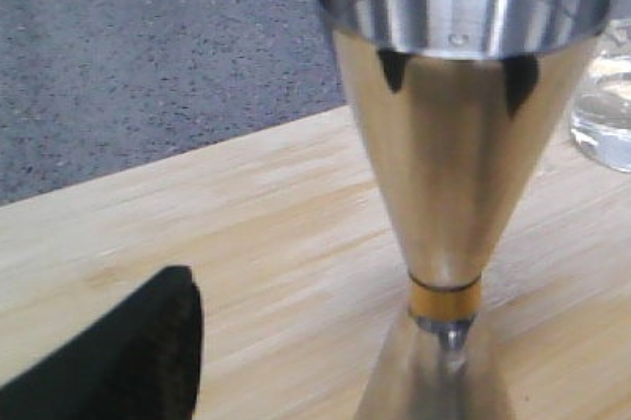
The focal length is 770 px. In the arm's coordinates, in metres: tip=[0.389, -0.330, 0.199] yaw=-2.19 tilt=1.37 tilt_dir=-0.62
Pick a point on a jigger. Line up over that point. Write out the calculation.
Jigger: at (455, 230)
Going straight down, the gripper lands: below the image
Gap right in the image ≈ 0.005 m
Gap up in the image ≈ 0.019 m
Image right, in the arm's axes = (cos(yaw), sin(yaw)) = (cos(-2.19), sin(-2.19)) = (-0.580, -0.814)
Image up, in the arm's axes = (-sin(yaw), cos(yaw)) = (0.814, -0.580)
Move = gap right × image right + gap up × image up = 0.005 × (-0.580, -0.814) + 0.019 × (0.814, -0.580) = (0.013, -0.015) m
New position = tip + move = (0.389, -0.330) + (0.013, -0.015) = (0.402, -0.345) m
Length of the move = √(0.013² + (-0.015)²) = 0.01985 m
Lined up to begin with (within 0.02 m)? 0.01985 < 0.02, so yes
